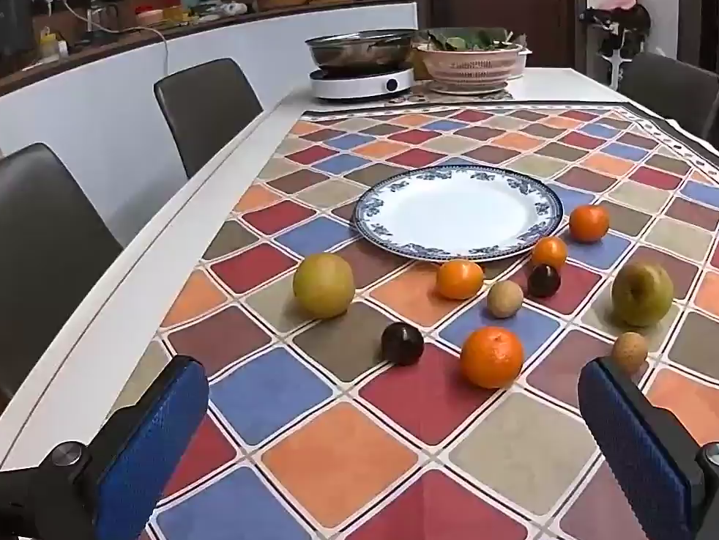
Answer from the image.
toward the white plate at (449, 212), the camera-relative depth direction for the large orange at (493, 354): farther
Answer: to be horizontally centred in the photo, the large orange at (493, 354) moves left.
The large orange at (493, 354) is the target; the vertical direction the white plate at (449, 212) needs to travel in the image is down.
